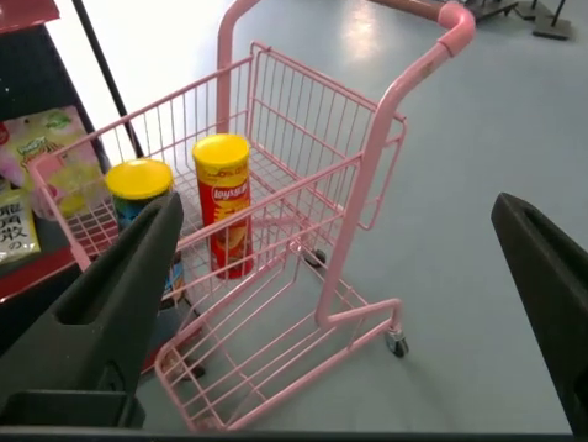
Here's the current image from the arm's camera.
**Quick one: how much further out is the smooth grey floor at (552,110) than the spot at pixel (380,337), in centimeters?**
72.5

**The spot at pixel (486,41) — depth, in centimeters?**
228.1

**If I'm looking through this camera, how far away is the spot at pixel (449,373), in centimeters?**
102.8

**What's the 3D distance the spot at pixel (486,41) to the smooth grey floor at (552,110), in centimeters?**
69.2

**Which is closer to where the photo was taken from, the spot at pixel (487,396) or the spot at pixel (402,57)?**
spot at pixel (487,396)

